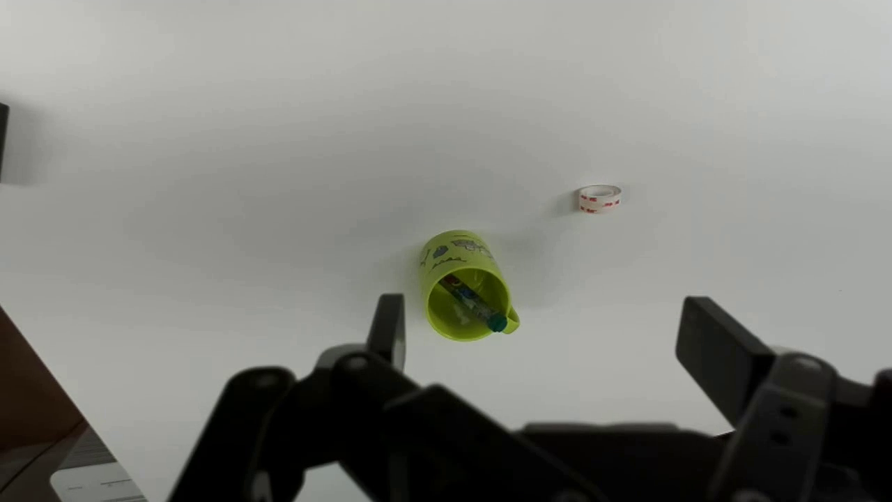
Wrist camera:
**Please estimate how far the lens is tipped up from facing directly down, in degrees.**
25°

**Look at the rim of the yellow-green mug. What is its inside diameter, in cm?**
8.0 cm

